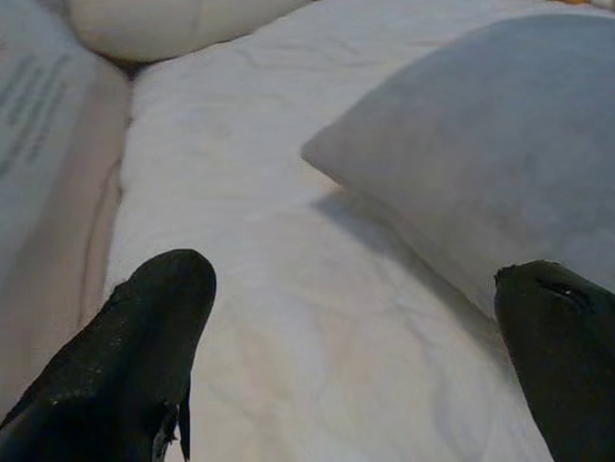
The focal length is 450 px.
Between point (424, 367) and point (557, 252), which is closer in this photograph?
point (557, 252)

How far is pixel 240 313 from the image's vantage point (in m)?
0.384

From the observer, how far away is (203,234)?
48.5 cm

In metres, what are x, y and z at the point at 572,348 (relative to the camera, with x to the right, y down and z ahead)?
(0.044, 0.020, 0.073)

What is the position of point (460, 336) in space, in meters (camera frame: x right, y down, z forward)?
(0.107, 0.074, 0.312)

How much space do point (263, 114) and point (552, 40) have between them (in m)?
0.442

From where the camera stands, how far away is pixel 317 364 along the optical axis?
326 millimetres

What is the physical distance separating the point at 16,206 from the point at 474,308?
0.456m

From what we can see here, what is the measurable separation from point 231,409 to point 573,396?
0.929 ft

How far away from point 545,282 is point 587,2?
2.456 ft

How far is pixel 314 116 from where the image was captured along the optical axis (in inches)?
24.53

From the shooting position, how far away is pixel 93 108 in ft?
2.477

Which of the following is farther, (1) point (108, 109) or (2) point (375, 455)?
(1) point (108, 109)

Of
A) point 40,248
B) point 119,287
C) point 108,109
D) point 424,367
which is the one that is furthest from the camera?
point 108,109

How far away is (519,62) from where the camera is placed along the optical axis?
29.0 cm

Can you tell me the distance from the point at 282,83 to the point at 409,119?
471 mm

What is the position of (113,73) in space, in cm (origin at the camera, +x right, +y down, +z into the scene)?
(-38.9, -31.4, 91.7)

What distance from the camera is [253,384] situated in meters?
0.328

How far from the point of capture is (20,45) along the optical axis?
659 mm

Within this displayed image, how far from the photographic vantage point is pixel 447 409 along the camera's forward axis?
27.9 cm

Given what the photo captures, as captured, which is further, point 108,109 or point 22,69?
point 108,109

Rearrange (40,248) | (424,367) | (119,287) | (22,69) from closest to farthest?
(119,287) → (424,367) → (40,248) → (22,69)

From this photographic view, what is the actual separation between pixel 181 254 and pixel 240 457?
240 mm
